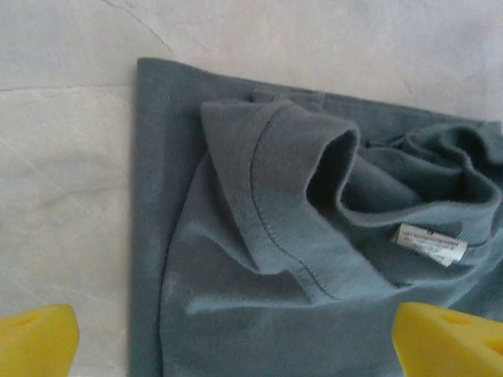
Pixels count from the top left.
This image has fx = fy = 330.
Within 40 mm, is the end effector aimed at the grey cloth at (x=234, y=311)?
No
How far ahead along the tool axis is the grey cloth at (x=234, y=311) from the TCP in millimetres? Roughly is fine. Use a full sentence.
In the gripper's forward direction, the gap from the tips to the grey cloth at (x=234, y=311) measures 59 mm.
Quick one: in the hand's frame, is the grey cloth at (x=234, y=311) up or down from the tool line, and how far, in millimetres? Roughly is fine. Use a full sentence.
The up/down move of the end effector in its own frame that lines it up with the grey cloth at (x=234, y=311) is 55 mm down.
